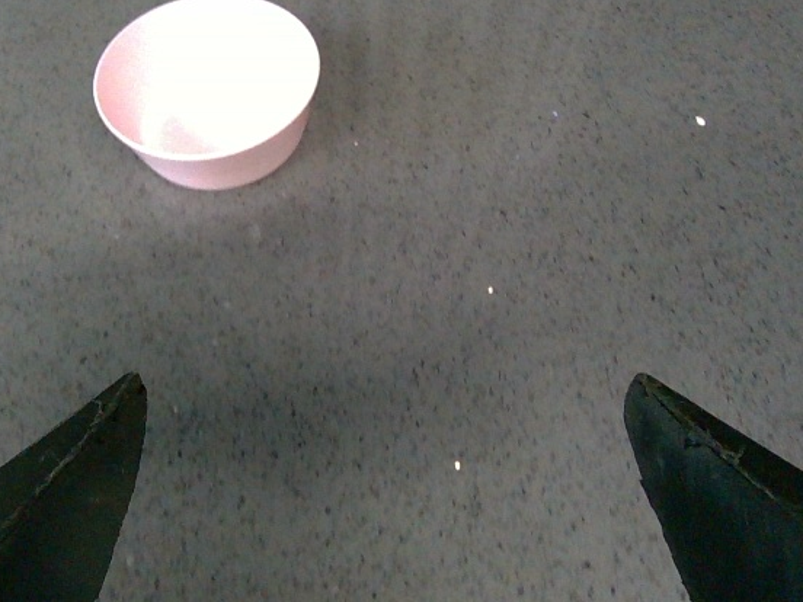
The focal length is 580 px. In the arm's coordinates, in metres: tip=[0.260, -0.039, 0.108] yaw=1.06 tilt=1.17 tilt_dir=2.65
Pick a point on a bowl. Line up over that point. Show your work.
Bowl: at (207, 85)
Going straight down, the gripper lands at: (372, 555)
Gap right in the picture ≈ -0.093 m
Gap up in the picture ≈ 0.250 m
Picture right, in the arm's axes = (cos(yaw), sin(yaw)) = (cos(1.06), sin(1.06)) = (0.489, 0.872)
Picture up, in the arm's axes = (-sin(yaw), cos(yaw)) = (-0.872, 0.489)
Move = gap right · picture right + gap up · picture up = -0.093 · (0.489, 0.872) + 0.250 · (-0.872, 0.489) = (-0.263, 0.041) m
Goal = tip + move = (0.260, -0.039) + (-0.263, 0.041) = (-0.003, 0.002) m
Distance to move = √((-0.263)² + 0.041²) = 0.266 m
Lined up to begin with (within 0.02 m)? 0.266 ≥ 0.02, so no
